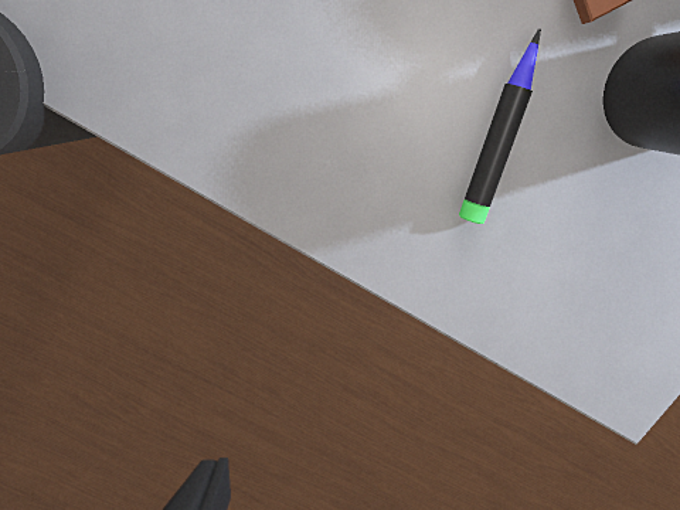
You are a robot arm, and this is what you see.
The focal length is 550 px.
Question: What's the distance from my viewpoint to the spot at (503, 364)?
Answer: Around 38.0 cm.

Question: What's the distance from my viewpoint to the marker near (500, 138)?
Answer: Around 32.1 cm.

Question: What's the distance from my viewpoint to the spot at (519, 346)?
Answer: Around 37.6 cm.

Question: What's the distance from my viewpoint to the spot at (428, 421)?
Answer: Around 128.8 cm.

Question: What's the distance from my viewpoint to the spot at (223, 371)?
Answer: Around 125.2 cm.

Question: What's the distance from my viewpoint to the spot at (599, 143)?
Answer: Around 33.7 cm.

